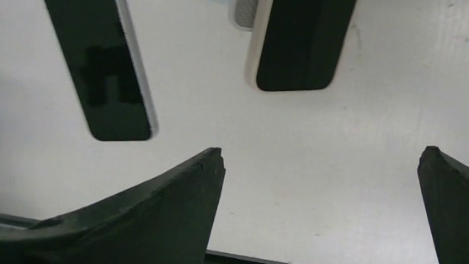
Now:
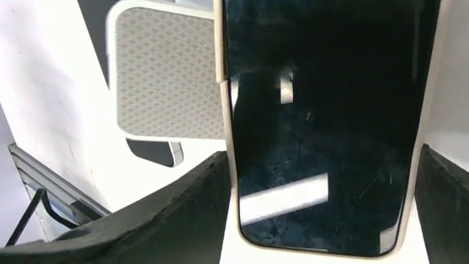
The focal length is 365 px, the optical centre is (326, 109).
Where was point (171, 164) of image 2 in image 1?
[147, 140]
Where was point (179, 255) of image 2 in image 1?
on the gripper
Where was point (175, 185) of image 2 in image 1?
on the gripper
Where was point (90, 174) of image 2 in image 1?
[12, 188]
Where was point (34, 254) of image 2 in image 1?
on the gripper
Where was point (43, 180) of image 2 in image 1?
out of view
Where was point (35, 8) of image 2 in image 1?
out of view
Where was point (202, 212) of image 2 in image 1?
on the gripper
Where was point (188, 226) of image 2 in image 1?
on the gripper
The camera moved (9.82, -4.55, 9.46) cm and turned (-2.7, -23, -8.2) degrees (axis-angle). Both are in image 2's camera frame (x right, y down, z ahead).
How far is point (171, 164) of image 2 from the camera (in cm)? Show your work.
In image 1: (147, 140)
Lens distortion: small
Without the rotation = (147, 140) rotated by (2.7, 23, 8.2) degrees = (305, 107)
Shift in x = 305 - 171 = 134 px
Pixels from centre = 305 - 326 = -21 px
Depth = (focal length * move right - pixels from centre * move ahead) / shift = (365 * 9.82 - (-21) * 9.46) / 134 = (3584.3 - (-198.66)) / 134 = 3782.96 / 134 = 28.2 cm
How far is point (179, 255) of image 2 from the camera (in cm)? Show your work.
In image 1: it moves with the camera, so can't triangulate
Depth by eye: about 9.2 cm
